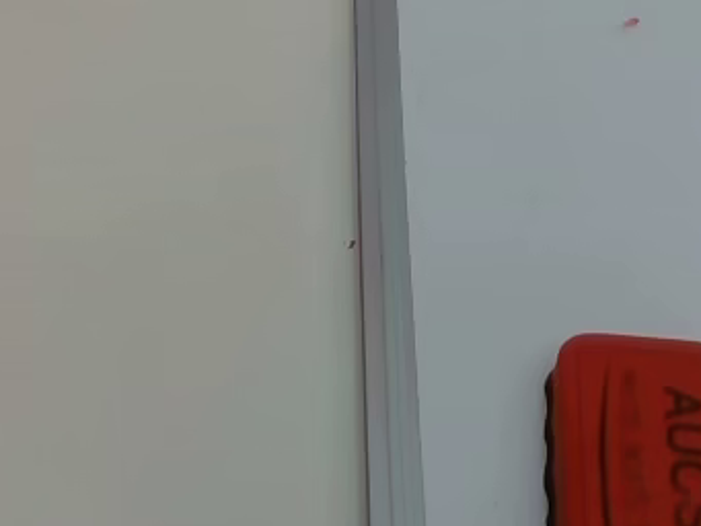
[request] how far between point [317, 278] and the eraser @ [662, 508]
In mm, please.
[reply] Estimated: 147 millimetres.
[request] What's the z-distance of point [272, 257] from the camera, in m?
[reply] Point [272, 257] sits about 0.457 metres away.
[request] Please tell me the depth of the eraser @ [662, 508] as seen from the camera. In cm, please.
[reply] I'd say 37.4 centimetres.
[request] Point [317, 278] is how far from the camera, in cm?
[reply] It's roughly 45.2 centimetres from the lens.
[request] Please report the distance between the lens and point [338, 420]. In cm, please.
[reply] The depth is 41.5 centimetres.
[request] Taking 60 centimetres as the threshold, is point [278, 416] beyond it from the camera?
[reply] No.
